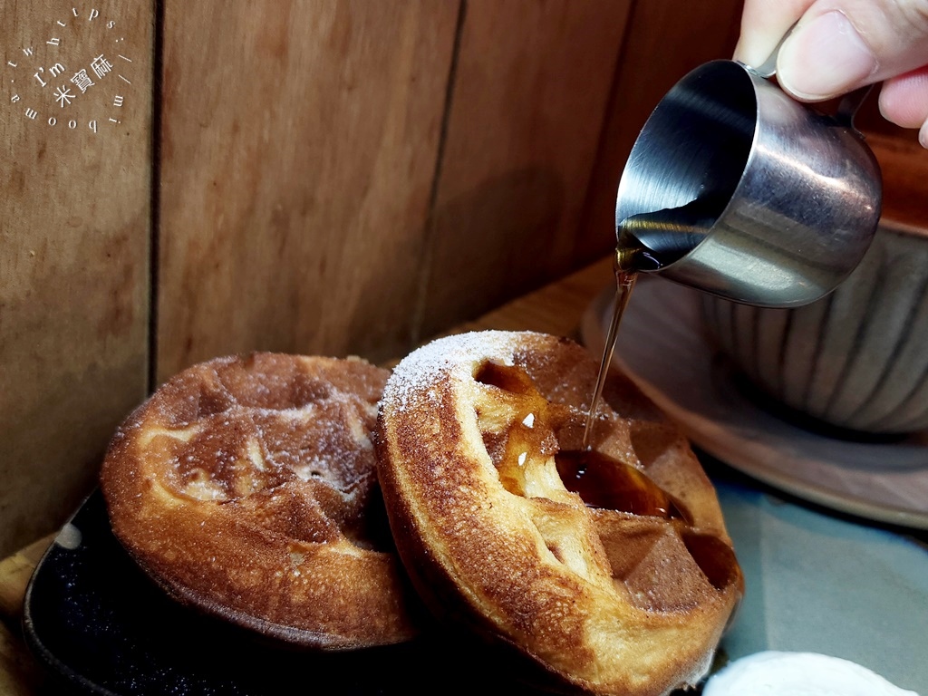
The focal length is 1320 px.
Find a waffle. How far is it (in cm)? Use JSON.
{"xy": [265, 497], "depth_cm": 34.8}
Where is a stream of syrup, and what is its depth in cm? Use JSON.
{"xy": [623, 295], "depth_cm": 37.6}
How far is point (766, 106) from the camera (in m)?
0.336
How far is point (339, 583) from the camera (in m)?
0.332
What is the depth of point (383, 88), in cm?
42.7
